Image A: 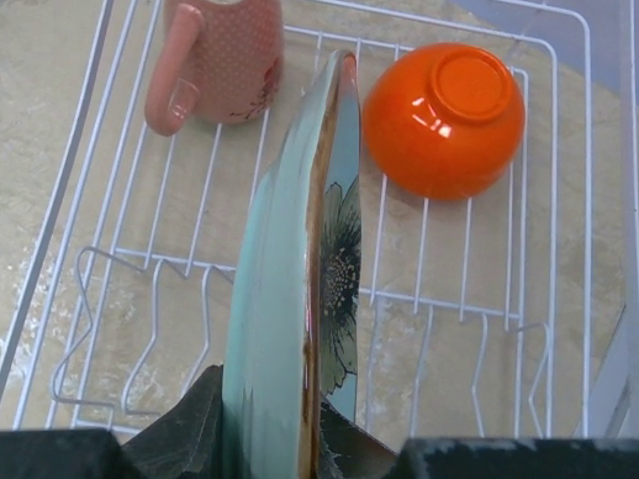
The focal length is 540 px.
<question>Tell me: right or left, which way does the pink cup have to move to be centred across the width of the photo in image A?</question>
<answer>Right.</answer>
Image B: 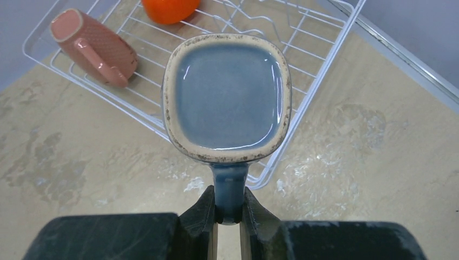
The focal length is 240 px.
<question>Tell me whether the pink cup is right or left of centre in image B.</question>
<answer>Left.</answer>
